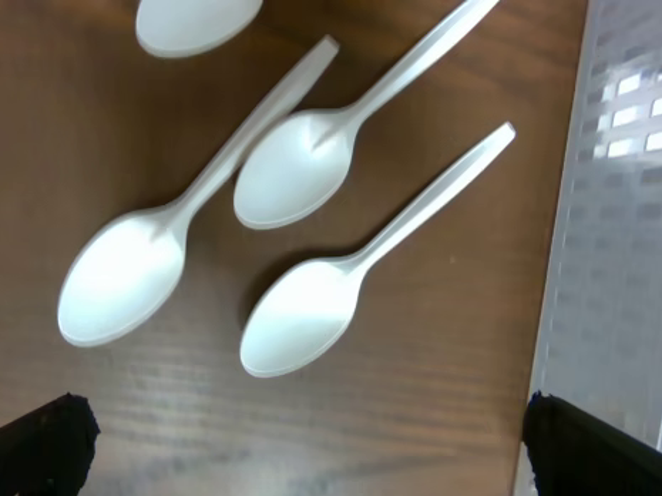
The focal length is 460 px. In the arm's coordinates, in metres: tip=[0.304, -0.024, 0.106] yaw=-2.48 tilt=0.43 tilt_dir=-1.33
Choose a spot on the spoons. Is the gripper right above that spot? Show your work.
Spoons: at (299, 314)
Going straight down, the gripper lands at: (256, 320)
Offset right in the picture ≈ 0.019 m
Offset up in the picture ≈ 0.002 m
Picture right, in the arm's axes = (cos(yaw), sin(yaw)) = (cos(-2.48), sin(-2.48)) = (-0.789, -0.614)
Picture up, in the arm's axes = (-sin(yaw), cos(yaw)) = (0.614, -0.789)
Move = offset right · picture right + offset up · picture up = 0.019 · (-0.789, -0.614) + 0.002 · (0.614, -0.789) = (-0.014, -0.013) m
Goal = tip + move = (0.304, -0.024) + (-0.014, -0.013) = (0.290, -0.037) m
Distance to move = √((-0.014)² + (-0.013)²) = 0.019 m
Lined up (within 0.02 m)? 0.019 < 0.02, so yes
